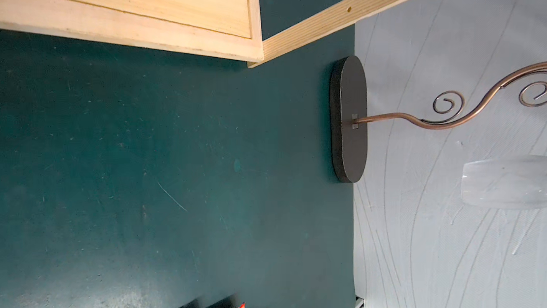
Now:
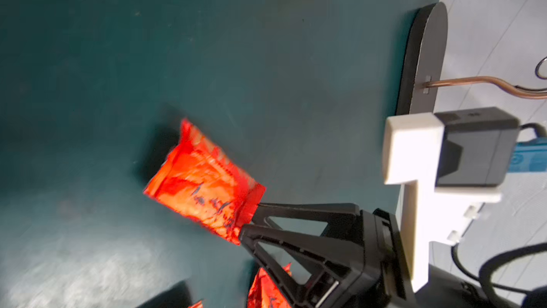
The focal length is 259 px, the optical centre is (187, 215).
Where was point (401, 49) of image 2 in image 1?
[325, 97]
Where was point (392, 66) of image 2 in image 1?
[318, 113]
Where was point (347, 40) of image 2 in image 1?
[269, 105]
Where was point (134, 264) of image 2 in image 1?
out of view
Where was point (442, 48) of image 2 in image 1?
[363, 89]
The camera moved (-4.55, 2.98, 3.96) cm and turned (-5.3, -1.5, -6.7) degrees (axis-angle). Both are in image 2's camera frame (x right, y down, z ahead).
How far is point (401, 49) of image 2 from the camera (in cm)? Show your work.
In image 1: (325, 97)
Lens distortion: small, but non-square pixels can throw off triangulation
Depth by eye ~ 38.4 cm
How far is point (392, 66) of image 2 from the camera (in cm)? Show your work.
In image 1: (318, 113)
Lens distortion: small, but non-square pixels can throw off triangulation
Depth by eye ~ 37.5 cm
